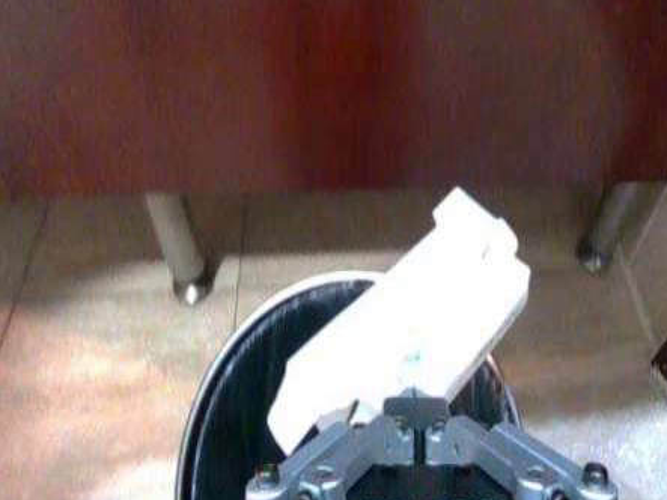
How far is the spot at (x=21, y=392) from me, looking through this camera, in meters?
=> about 0.658 metres
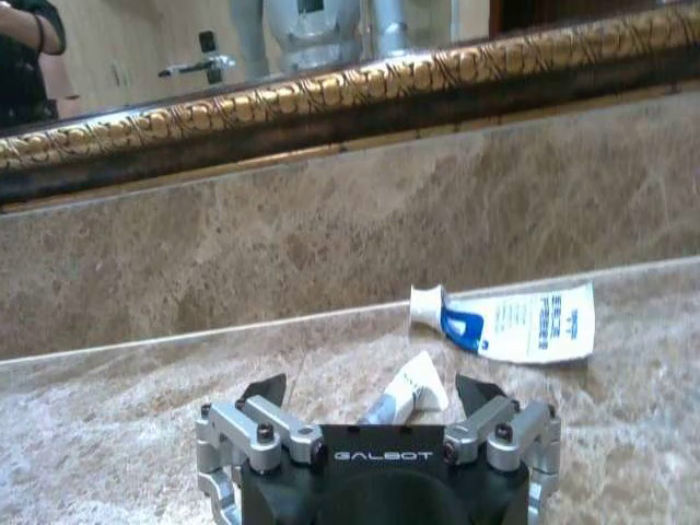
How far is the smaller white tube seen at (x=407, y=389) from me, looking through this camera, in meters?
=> about 0.242 metres
